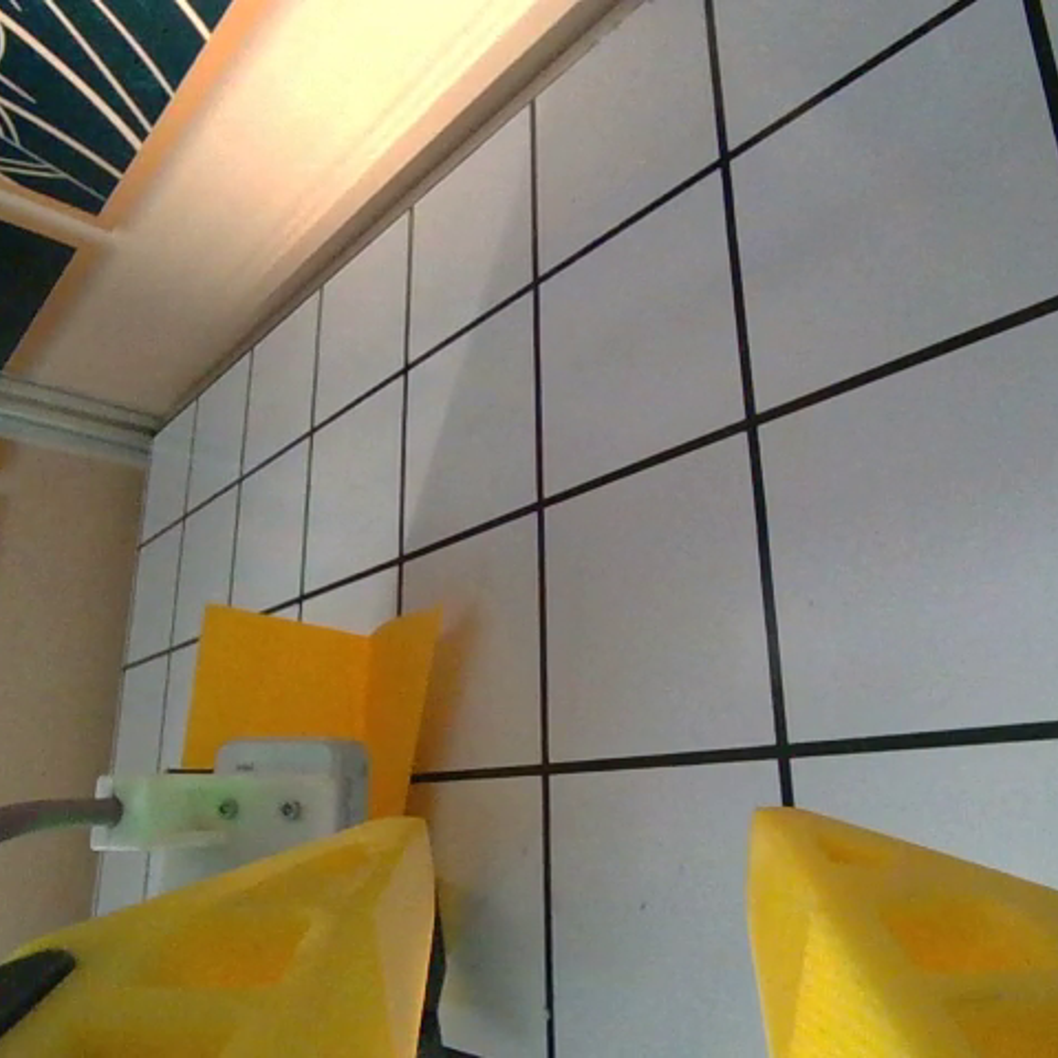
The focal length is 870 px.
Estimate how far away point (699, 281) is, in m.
0.300
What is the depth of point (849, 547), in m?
0.239
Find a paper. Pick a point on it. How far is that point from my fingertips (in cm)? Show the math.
Where the fingertips would meet: pixel (585, 859), depth ≈ 9.3 cm
Paper: pixel (314, 684), depth ≈ 37.4 cm
Forward = object depth − fingertip depth = 37.4 − 9.3 = 28.1 cm
Right of the fingertips ≈ -11.0 cm
Down from the fingertips ≈ 2.8 cm
Distance = √(forward² + right² + down²) = √(28.1² + (-11.0)² + 2.8²) = 30.3 cm
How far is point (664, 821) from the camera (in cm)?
26.8
